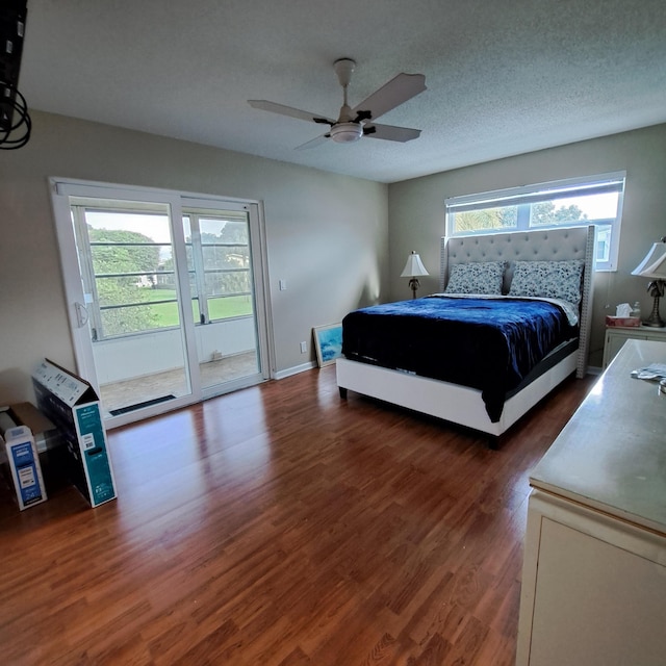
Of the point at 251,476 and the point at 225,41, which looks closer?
the point at 225,41

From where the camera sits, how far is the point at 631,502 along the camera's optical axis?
0.65m

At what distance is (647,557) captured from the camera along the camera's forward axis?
1.99 feet

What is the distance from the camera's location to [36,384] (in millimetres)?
2506

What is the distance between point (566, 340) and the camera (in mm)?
3404

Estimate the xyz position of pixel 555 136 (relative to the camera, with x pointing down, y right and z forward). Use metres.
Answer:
(-1.85, 2.09, 3.40)

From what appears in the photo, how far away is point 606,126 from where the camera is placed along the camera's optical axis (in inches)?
125

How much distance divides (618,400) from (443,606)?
0.99 m

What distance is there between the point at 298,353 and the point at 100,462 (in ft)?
8.41

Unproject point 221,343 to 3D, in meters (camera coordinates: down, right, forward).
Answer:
(0.13, -1.38, 4.44)

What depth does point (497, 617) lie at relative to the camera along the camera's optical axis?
52.0 inches

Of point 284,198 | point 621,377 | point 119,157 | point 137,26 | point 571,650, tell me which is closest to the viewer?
point 571,650

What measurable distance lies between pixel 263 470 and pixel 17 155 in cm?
266

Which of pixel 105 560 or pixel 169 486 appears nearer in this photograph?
pixel 105 560

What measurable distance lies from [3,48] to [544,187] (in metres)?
4.32

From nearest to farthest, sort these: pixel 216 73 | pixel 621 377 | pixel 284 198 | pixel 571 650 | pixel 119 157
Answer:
pixel 571 650
pixel 621 377
pixel 216 73
pixel 119 157
pixel 284 198

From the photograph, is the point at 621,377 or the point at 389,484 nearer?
the point at 621,377

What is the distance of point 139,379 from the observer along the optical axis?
3912mm

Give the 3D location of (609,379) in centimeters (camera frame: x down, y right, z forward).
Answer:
(16, 98, 128)

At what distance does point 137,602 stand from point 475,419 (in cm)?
211

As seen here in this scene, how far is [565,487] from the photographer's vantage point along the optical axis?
69 cm

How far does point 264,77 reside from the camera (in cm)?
214

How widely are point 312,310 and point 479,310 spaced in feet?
6.80
